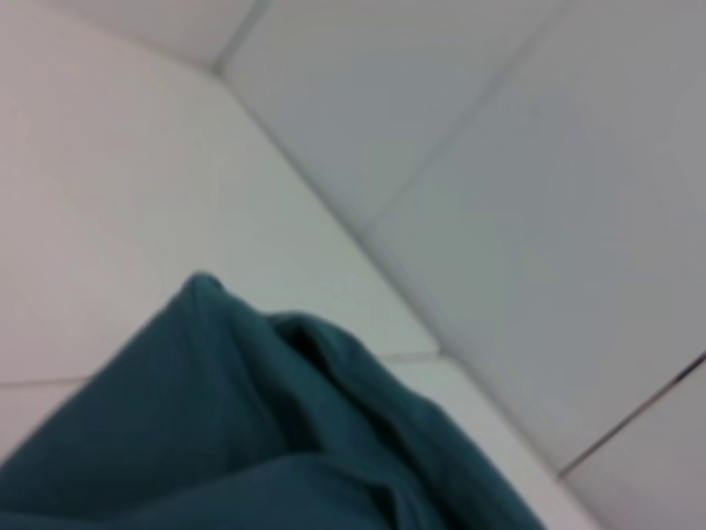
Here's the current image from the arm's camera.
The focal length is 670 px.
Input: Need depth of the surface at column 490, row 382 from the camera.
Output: 744 mm
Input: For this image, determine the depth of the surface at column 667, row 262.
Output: 630 mm
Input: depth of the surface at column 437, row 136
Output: 789 mm
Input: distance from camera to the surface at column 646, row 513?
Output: 645 mm
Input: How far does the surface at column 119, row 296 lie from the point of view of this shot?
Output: 463 mm
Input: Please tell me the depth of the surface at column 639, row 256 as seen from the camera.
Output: 645 mm
